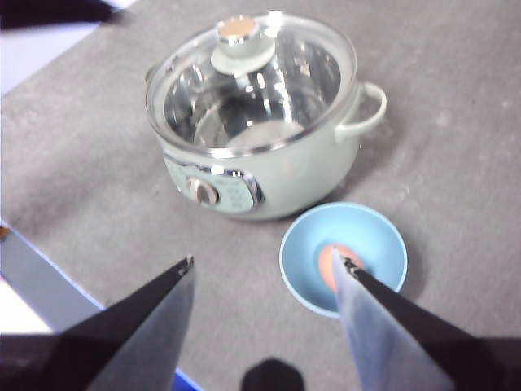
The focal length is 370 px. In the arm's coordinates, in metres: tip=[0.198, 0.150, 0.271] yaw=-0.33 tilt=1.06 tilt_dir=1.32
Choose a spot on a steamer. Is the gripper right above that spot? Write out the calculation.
Steamer: at (269, 175)
Going straight down, the gripper lands: below the picture
Offset right in the picture ≈ -0.019 m
Offset up in the picture ≈ 0.181 m
Picture right, in the arm's axes = (cos(yaw), sin(yaw)) = (cos(-0.33), sin(-0.33)) = (0.946, -0.324)
Picture up, in the arm's axes = (-sin(yaw), cos(yaw)) = (0.324, 0.946)
Move = offset right · picture right + offset up · picture up = -0.019 · (0.946, -0.324) + 0.181 · (0.324, 0.946) = (0.041, 0.177) m
New position = tip + move = (0.198, 0.150) + (0.041, 0.177) = (0.239, 0.327) m
Length of the move = √(0.041² + 0.177²) = 0.182 m
Lined up (within 0.02 m)? 0.182 ≥ 0.02, so no
